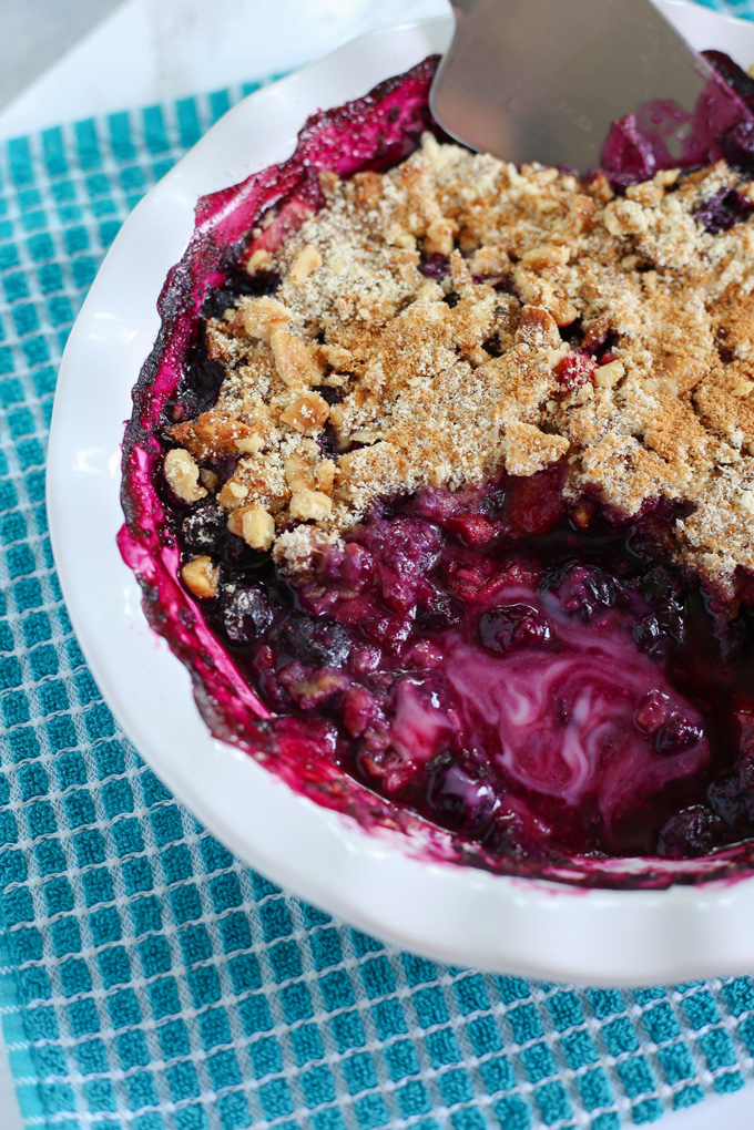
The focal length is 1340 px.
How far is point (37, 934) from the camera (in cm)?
25.3
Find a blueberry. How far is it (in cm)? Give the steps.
Pixel: (460, 793)
Opposite edges: (436, 757), (482, 828)
Size in pixels = √((482 − 436)² + (828 − 757)²) = 85 px
True size ≈ 1.5 cm
Distance = focal length × true size / size in pixels = 1340 × 1.5 / 85 = 23.6 cm
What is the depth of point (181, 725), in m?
0.23
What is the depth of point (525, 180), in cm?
27.8
